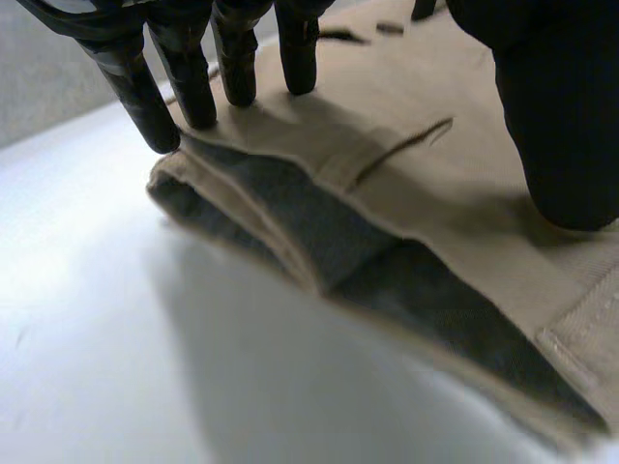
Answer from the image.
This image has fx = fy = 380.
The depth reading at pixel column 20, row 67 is 20.7 inches.
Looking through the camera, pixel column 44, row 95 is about 21.7 inches away.
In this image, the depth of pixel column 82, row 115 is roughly 22.8 inches.
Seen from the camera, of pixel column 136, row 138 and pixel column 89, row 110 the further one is pixel column 89, row 110.
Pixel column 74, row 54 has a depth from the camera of 21.8 inches.
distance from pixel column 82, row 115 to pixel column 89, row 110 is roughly 0.5 inches
